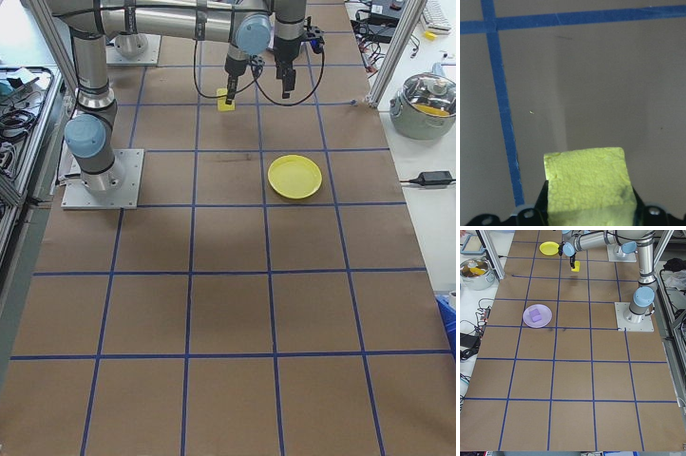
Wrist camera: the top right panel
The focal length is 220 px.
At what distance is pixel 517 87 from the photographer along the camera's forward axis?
0.20 m

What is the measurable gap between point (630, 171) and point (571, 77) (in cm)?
12.1

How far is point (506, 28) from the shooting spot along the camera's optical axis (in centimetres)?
18.2

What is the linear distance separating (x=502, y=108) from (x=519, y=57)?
1.96 inches

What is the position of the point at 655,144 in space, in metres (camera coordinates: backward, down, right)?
(-0.230, 0.033, 0.087)

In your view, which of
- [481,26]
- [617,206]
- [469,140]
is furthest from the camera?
[469,140]

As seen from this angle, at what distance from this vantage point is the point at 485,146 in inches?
8.35

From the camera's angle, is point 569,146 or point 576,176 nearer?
point 576,176

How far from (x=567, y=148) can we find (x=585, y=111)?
1.67 inches

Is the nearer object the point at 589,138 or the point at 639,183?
the point at 589,138

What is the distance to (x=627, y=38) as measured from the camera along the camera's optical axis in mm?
194

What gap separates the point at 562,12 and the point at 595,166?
0.420ft

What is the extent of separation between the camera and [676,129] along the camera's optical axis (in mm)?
226

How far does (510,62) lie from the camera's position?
19.0 cm

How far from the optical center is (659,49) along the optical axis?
0.20m

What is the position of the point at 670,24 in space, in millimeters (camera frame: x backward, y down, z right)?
(-194, -79, 87)

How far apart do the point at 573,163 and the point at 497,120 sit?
9.5 cm

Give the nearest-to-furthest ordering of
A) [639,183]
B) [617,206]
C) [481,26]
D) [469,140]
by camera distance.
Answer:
[617,206]
[481,26]
[469,140]
[639,183]

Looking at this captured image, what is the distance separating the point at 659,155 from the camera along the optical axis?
23.4cm

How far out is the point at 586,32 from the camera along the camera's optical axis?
0.19 metres

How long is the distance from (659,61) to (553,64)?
0.321 ft

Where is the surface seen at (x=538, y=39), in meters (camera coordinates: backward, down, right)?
(-0.187, -0.063, -0.029)

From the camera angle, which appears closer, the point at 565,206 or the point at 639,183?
the point at 565,206
